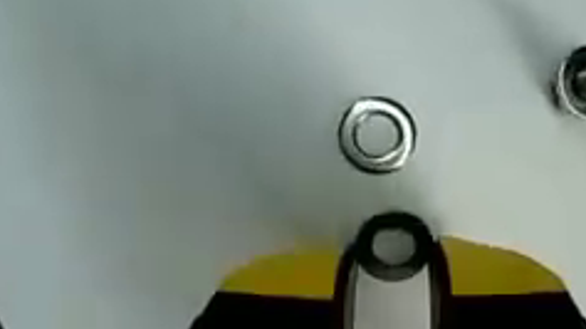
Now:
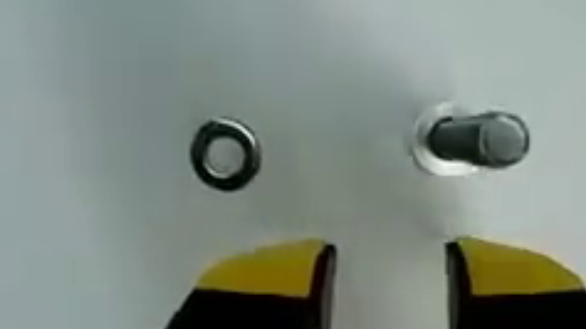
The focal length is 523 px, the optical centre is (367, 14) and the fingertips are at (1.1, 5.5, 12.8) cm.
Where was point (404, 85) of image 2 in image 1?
[540, 44]
